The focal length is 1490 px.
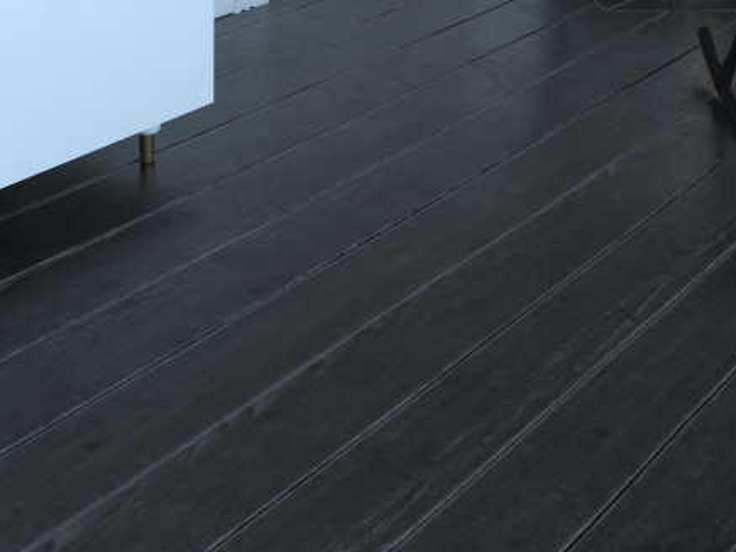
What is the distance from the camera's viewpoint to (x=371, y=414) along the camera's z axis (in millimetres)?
2154

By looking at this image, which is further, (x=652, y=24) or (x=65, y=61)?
(x=652, y=24)

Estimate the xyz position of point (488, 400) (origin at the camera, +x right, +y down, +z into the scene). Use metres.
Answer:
(0.17, 0.18, 2.19)

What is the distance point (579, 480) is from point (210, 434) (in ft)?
1.65

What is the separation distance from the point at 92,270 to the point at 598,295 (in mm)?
818

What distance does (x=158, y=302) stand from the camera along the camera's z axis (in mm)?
2408

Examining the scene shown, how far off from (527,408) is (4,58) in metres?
0.97

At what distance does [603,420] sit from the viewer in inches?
84.6

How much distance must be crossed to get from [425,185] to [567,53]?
825mm

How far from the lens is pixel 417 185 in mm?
2804

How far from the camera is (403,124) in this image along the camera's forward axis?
10.0 feet

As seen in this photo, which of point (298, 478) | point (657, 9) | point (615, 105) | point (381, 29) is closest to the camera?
point (298, 478)

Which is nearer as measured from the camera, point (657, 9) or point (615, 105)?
point (615, 105)

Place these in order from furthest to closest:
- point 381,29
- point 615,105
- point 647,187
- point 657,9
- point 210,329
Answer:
1. point 657,9
2. point 381,29
3. point 615,105
4. point 647,187
5. point 210,329

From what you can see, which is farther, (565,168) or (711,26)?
(711,26)

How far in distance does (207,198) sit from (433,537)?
1.00 meters

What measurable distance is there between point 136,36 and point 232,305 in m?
0.52

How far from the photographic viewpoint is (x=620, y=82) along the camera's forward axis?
331 centimetres

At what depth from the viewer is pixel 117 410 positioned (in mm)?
2154

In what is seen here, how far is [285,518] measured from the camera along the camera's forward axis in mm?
1952

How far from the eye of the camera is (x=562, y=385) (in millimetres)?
2226

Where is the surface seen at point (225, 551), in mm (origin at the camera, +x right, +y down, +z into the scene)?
(-166, 327, 1898)

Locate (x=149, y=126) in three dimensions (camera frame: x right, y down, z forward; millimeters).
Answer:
(-383, -267, 2696)
